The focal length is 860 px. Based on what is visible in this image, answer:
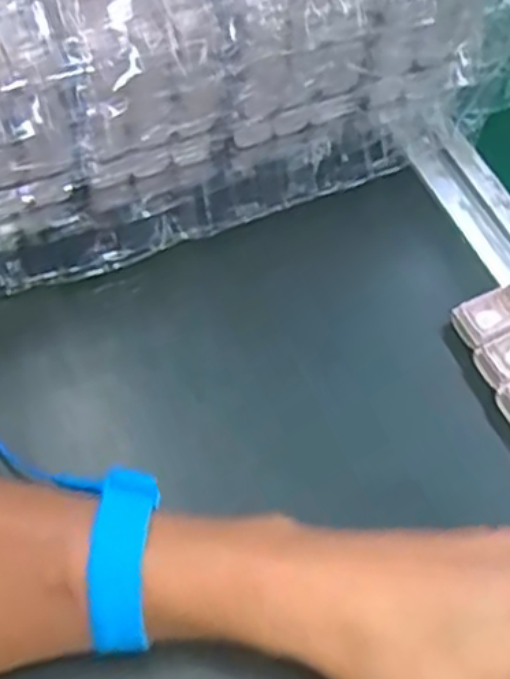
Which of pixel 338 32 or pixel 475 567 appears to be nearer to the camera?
pixel 475 567

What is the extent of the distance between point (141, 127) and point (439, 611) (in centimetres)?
23.7

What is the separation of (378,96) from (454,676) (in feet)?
0.92

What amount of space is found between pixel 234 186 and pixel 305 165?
4.1cm

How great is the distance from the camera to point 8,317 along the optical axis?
435 millimetres

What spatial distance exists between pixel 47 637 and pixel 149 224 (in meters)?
0.20

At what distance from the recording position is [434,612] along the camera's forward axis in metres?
0.31

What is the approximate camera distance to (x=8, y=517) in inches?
12.90

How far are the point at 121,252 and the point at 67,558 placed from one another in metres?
0.17

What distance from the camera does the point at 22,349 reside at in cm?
43.4

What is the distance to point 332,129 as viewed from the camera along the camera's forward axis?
0.45m

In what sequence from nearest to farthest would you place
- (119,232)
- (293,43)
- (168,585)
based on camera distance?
(168,585) → (293,43) → (119,232)

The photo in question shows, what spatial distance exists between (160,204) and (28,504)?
6.63 inches

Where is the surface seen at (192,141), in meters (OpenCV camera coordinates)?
(-0.031, -0.099, 0.422)

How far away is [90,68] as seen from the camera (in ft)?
1.07

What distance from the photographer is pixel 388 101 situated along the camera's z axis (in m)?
0.46

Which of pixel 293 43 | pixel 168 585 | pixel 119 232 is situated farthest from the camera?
pixel 119 232

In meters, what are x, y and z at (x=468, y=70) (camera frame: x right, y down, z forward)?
(0.114, -0.144, 0.453)

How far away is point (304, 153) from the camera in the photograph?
1.494ft

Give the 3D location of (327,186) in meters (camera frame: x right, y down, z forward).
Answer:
(0.040, -0.085, 0.472)

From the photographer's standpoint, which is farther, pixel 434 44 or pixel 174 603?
pixel 434 44

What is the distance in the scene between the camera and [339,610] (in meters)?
0.31

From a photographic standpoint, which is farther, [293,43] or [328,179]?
[328,179]
